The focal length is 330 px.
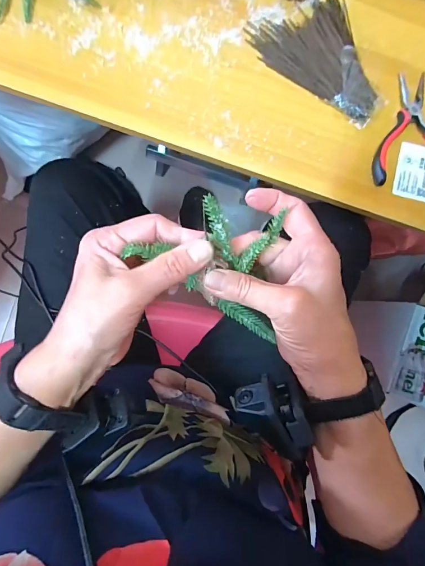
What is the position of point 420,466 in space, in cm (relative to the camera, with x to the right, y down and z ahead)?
(55.1, 48.7, 91.4)

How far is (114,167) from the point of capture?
0.828 meters

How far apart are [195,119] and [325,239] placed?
0.207 m

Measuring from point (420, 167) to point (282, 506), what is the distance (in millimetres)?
370

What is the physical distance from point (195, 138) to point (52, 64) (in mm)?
162

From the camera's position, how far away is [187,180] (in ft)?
2.799

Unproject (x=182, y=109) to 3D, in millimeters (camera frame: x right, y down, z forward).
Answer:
(-32, -182, 344)

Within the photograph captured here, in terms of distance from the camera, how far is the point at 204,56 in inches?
13.57

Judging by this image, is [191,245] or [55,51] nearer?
[191,245]

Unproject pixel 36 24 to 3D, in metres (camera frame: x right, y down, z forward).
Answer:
(-0.180, -0.264, 0.328)

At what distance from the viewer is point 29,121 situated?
0.614 meters

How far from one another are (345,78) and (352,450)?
0.351 metres

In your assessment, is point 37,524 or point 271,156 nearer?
point 37,524

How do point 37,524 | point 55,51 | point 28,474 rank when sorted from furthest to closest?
point 55,51, point 28,474, point 37,524

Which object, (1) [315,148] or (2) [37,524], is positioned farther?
(1) [315,148]

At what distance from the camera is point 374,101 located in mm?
358

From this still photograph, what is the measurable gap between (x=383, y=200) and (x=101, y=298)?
322 mm

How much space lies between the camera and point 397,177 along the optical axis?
368mm

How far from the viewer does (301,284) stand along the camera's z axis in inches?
8.64

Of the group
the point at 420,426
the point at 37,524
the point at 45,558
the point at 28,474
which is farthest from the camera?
the point at 420,426

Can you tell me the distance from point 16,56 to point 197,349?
40.8 cm

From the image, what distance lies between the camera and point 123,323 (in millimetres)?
202

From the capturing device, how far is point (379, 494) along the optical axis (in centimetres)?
25.2
